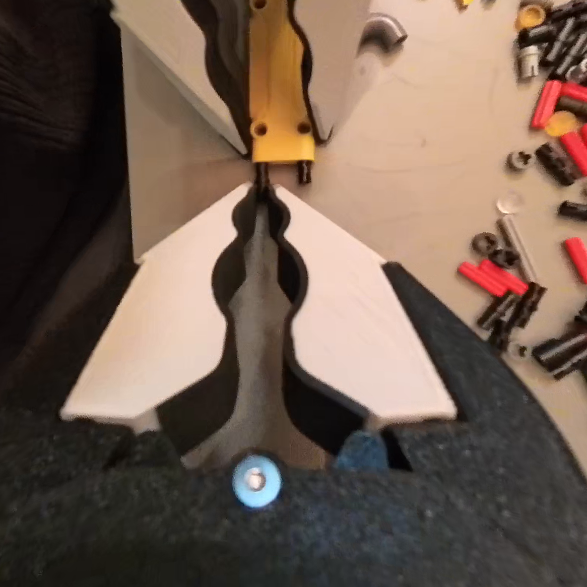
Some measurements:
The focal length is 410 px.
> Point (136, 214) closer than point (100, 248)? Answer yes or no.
Yes
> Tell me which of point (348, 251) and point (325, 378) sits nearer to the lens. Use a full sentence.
The nearer to the camera, of point (348, 251) and point (325, 378), is point (325, 378).
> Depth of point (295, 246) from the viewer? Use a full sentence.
Point (295, 246) has a depth from the camera of 10.1 centimetres.
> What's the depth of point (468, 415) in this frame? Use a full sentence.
Point (468, 415) has a depth from the camera of 7.0 centimetres.
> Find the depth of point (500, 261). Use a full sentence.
In this image, the depth of point (500, 261) is roughly 14.0 centimetres.
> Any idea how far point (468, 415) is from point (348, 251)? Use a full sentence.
A straight line from point (468, 415) to point (348, 251) would be 4.4 centimetres long.
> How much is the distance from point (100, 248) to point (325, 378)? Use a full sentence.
The actual distance between point (100, 248) and point (325, 378) is close to 21.1 centimetres.
